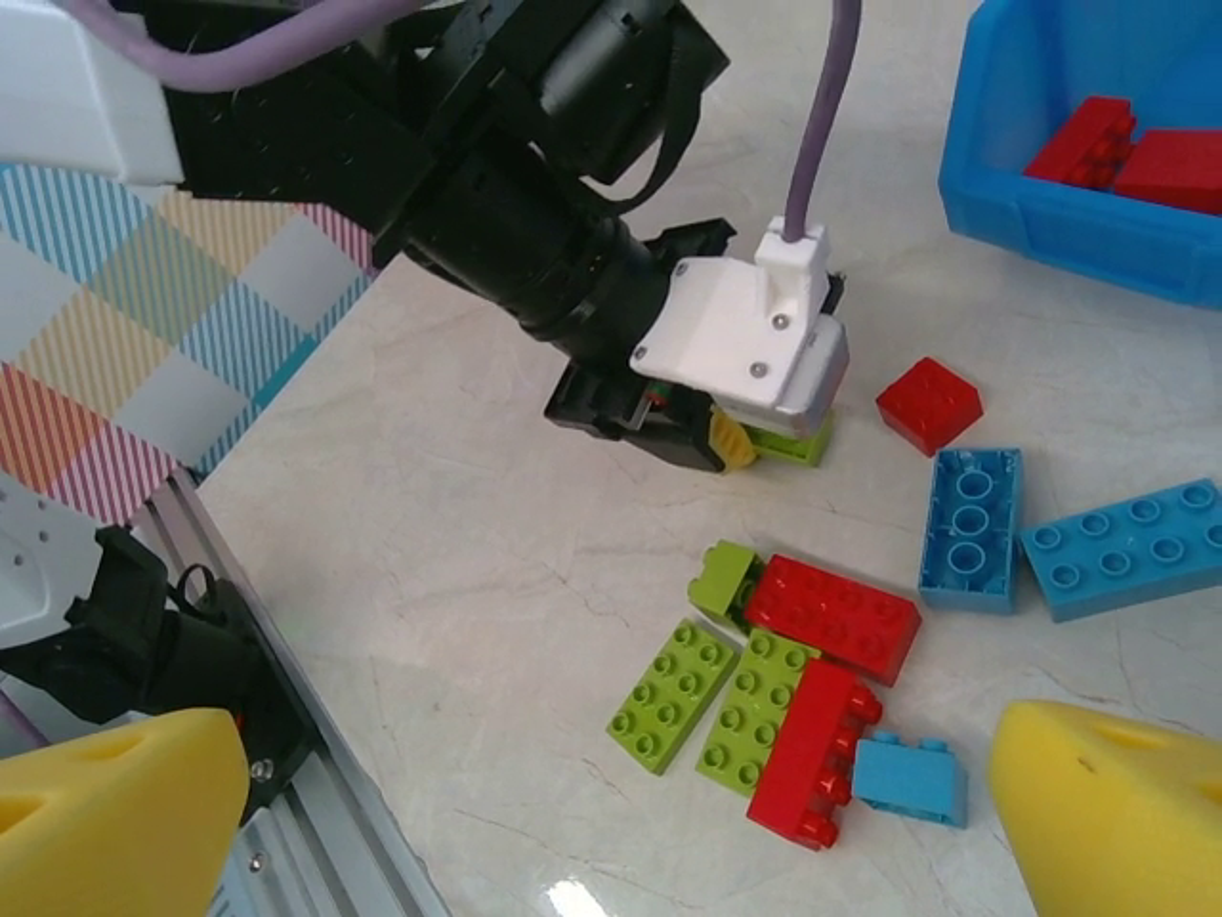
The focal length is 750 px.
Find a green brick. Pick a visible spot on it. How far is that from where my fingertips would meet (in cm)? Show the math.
Where the fingertips would meet: pixel (614, 744), depth ≈ 9.3 cm
Green brick: pixel (684, 677), depth ≈ 33.1 cm
Ahead = object depth - fingertip depth = 33.1 - 9.3 = 23.8 cm
Right of the fingertips ≈ 3.5 cm
Down from the fingertips ≈ 6.0 cm
Total distance = √(ahead² + right² + down²) = √(23.8² + 3.5² + 6.0²) = 24.8 cm
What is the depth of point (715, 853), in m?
0.299
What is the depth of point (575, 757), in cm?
35.2
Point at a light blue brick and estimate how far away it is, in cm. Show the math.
Position in the image: (1142, 549)
Edges: (1117, 505), (1144, 600)
Span in pixels = √((1144 - 1117)² + (600 - 505)²) = 99 px
Physical span ≈ 3.4 cm
Depth = focal length × physical span / span in pixels = 750 × 3.4 / 99 = 25.8 cm
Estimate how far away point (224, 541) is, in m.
0.613
